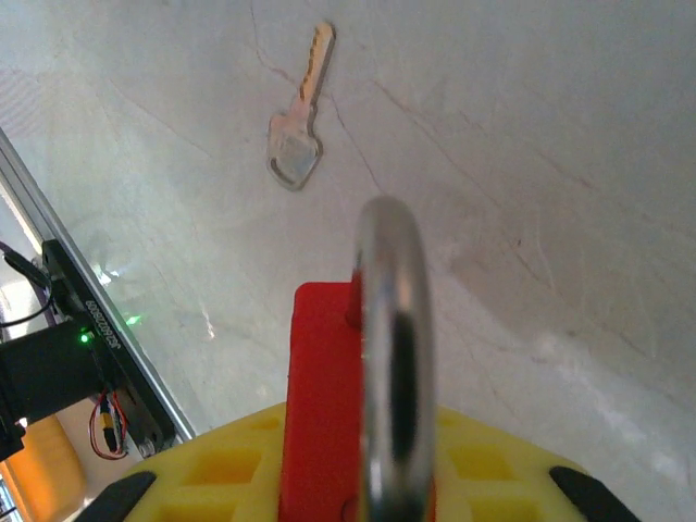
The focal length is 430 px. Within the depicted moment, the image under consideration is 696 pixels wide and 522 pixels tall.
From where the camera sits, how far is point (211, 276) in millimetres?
205

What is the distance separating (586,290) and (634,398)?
0.089 ft

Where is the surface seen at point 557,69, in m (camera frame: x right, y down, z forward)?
(0.045, -0.040, 0.088)

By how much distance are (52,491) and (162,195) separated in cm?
49.7

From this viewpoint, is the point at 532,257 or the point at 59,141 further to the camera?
the point at 59,141

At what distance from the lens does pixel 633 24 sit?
0.08 m

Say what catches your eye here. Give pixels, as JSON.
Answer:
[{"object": "silver steel shackle", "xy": [396, 359]}]

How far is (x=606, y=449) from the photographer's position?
10.4 cm

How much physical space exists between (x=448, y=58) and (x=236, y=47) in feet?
0.27

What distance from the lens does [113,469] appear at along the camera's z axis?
458 millimetres

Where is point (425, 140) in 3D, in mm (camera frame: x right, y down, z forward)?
(22, -32, 112)

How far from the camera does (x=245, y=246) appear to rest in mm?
179

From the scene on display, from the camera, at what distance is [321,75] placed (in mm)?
127

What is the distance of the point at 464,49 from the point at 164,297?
210 millimetres

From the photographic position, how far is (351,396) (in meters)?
0.06

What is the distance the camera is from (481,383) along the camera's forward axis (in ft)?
0.40

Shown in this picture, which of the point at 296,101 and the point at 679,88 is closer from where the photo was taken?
the point at 679,88

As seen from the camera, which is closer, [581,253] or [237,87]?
[581,253]
